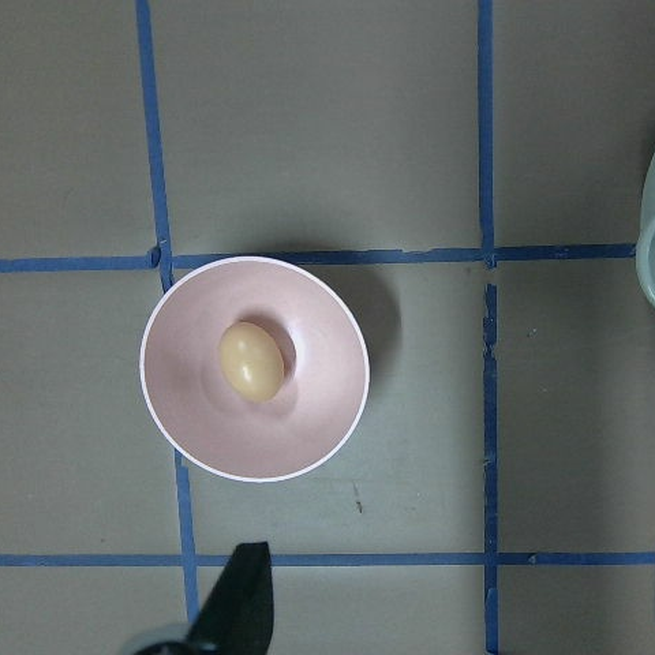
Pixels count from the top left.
Say the robot moves its gripper 40 cm forward in the direction it's pointing. Would the fingertips end up short of where they'd be level with the egg?
A: Yes
B: No
Answer: B: No
Moving left or right — which one takes the gripper toward the egg?
A: right
B: left
Answer: B: left
